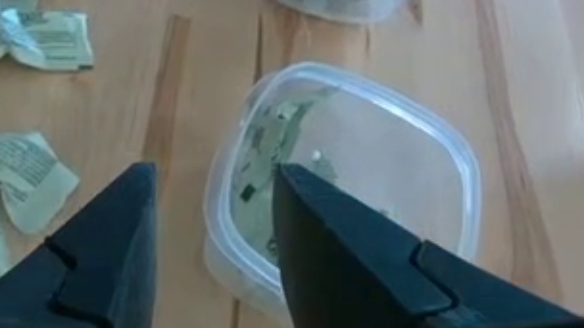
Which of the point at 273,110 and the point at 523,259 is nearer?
the point at 273,110

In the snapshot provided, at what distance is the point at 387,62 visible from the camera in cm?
32.1

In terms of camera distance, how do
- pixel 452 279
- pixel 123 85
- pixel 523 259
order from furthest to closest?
pixel 523 259 > pixel 123 85 > pixel 452 279

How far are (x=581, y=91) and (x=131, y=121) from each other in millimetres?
240

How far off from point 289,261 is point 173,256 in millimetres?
150

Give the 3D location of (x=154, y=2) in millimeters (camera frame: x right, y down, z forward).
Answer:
(-65, -76, 286)

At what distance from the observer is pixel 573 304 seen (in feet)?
0.981

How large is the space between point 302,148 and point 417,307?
178mm

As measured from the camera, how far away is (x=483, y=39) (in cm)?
35.1

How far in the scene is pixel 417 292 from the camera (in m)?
0.069

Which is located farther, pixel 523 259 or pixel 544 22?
pixel 544 22

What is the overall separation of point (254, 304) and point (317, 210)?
162mm

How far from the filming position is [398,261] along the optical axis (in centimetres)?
7.6

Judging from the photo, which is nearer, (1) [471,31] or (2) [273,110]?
(2) [273,110]

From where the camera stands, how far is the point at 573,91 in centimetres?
35.7

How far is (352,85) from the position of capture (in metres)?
0.237

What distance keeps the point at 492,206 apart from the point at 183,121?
14.5 cm

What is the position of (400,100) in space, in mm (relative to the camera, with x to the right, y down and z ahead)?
(38, -24, 240)

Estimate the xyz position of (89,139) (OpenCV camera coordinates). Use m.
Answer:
(-0.082, -0.010, 0.246)

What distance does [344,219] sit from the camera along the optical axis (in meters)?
0.087

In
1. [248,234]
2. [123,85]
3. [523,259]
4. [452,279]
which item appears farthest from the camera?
[523,259]

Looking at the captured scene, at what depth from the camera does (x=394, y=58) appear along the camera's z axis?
323mm

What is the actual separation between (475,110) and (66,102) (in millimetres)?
197
